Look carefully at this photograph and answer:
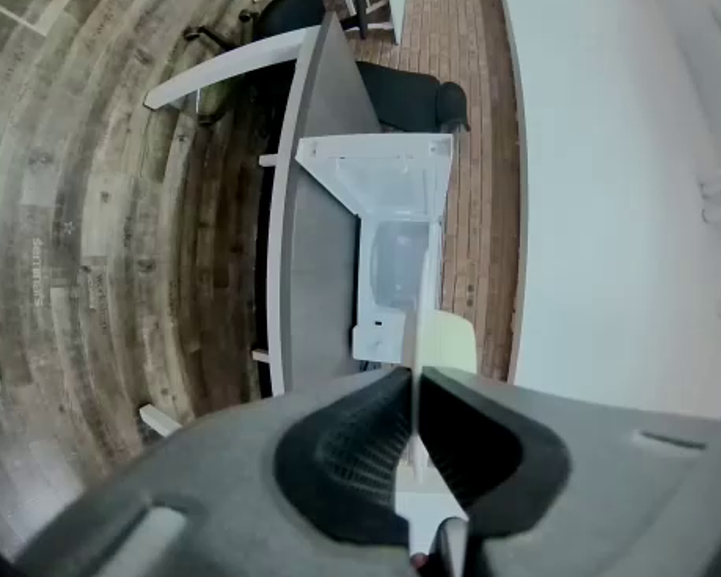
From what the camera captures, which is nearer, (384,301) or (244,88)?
(384,301)

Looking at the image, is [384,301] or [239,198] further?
[239,198]

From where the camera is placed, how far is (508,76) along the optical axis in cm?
86.0

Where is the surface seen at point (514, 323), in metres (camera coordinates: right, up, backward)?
(0.747, -0.193, -1.013)

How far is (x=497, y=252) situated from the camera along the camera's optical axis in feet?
3.37

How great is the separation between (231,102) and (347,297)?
106.7cm

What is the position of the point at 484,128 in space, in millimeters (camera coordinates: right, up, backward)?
(625, 849, -957)

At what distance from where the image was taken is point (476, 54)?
0.89 metres

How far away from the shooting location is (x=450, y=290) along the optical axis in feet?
3.67

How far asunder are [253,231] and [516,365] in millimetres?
1525

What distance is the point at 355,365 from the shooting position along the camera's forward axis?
805mm

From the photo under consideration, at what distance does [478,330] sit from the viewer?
110.7 cm

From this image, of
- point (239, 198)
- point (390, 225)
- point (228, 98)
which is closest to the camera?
point (390, 225)

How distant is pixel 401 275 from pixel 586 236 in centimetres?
93.4

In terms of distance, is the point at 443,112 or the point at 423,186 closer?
the point at 423,186

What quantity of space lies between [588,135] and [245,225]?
1.86 m

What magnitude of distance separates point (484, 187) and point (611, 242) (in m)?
0.72

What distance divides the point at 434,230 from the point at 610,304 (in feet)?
3.43

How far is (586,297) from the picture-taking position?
810mm

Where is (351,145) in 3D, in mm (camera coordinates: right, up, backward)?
(-21, 209, -316)

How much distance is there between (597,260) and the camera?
769mm

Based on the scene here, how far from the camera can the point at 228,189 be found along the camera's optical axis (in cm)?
107.4

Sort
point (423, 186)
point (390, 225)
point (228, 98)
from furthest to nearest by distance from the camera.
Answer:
point (228, 98)
point (390, 225)
point (423, 186)
